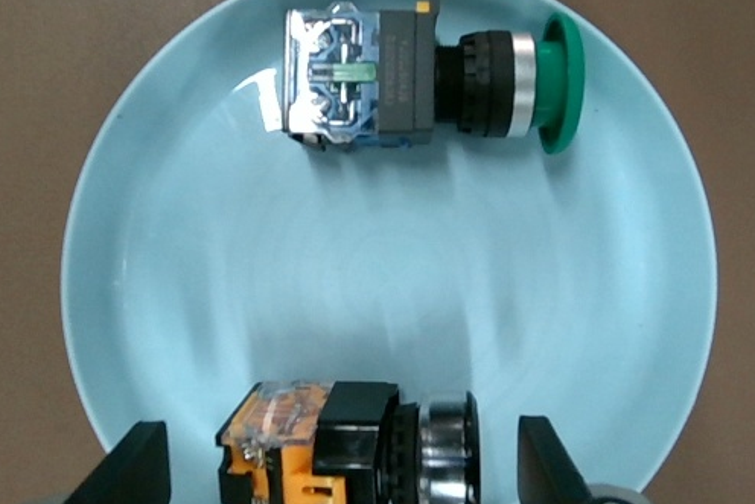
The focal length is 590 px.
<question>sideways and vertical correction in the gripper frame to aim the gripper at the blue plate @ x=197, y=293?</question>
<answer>Left: 47 millimeters; up: 35 millimeters.</answer>
